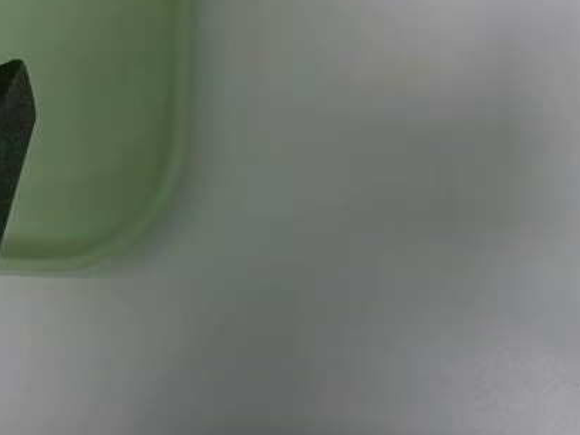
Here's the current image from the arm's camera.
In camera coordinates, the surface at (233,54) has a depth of 234 millimeters.
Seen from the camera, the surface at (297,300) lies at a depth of 231 millimeters.
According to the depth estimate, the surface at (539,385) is 220 millimeters from the camera.
